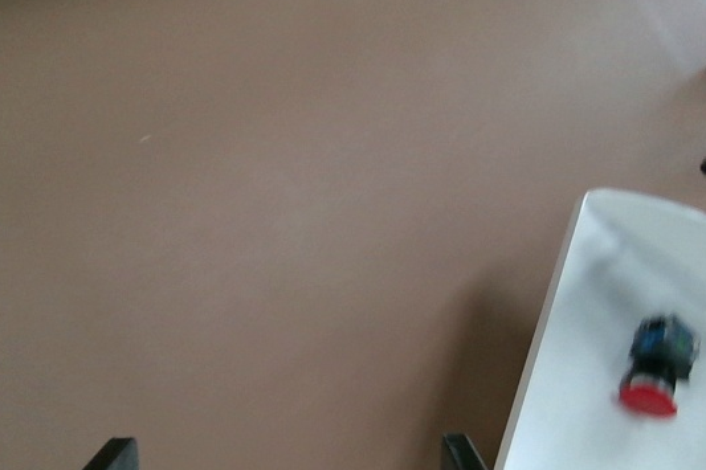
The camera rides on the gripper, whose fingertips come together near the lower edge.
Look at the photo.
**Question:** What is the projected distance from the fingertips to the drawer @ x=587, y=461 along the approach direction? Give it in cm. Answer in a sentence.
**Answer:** In the gripper's forward direction, the gap from the tips to the drawer @ x=587, y=461 measures 22 cm.

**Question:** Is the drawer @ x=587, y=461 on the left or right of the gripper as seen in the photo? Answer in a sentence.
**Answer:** From the hand's current position, the drawer @ x=587, y=461 is to the right.

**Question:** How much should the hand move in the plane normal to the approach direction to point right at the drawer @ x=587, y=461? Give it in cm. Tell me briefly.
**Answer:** Move 21 cm right and 12 cm down.

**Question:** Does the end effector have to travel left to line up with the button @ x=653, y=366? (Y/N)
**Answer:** N

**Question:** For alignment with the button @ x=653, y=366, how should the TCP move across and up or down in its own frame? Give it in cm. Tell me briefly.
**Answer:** It's 28 cm right and 5 cm down.

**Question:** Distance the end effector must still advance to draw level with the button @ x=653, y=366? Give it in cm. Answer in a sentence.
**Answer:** The remaining forward travel before the fingers are even with the button @ x=653, y=366 is 26 cm.

